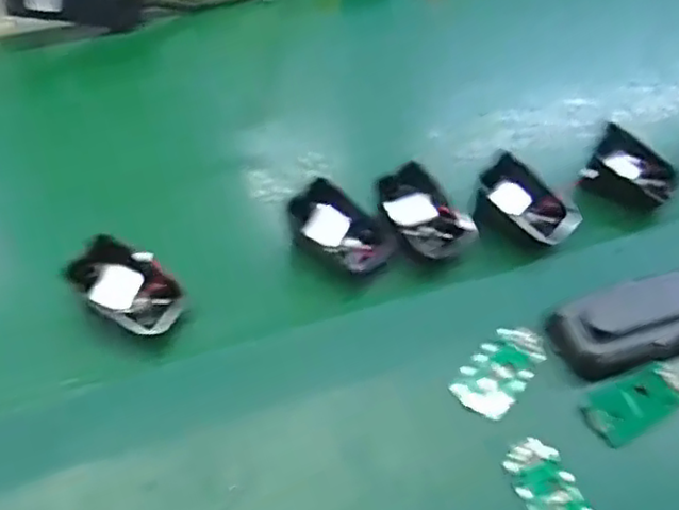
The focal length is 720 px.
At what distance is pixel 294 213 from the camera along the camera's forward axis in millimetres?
472

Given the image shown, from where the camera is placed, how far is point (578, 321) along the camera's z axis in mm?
429

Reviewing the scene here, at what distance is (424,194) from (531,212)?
0.075 metres

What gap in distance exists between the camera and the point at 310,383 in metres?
0.592

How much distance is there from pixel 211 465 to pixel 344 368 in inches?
5.37

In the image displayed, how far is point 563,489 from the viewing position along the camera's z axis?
38.5cm

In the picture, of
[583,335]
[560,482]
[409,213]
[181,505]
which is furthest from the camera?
[181,505]

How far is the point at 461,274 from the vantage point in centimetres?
50.9

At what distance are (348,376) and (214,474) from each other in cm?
13.8

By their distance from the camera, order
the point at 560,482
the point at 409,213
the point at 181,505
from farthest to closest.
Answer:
the point at 181,505, the point at 409,213, the point at 560,482

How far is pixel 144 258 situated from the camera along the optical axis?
1.359 feet

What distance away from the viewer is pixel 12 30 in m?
0.671

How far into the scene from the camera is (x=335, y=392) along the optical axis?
0.604m

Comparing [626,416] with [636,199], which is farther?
[636,199]

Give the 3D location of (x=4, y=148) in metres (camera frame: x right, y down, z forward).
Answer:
(-0.357, -0.113, 0.766)

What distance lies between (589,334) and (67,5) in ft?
1.676

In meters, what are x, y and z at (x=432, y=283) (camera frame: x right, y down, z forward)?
(0.066, 0.020, 0.505)

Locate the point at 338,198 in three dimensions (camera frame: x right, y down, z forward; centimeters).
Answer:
(0.0, -3.8, 49.2)

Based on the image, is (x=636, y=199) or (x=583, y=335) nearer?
(x=583, y=335)

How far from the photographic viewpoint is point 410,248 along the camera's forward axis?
490 millimetres

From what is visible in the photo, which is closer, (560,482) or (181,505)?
(560,482)

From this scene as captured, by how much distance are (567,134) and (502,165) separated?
0.261 feet

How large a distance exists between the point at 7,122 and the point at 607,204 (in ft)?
1.948
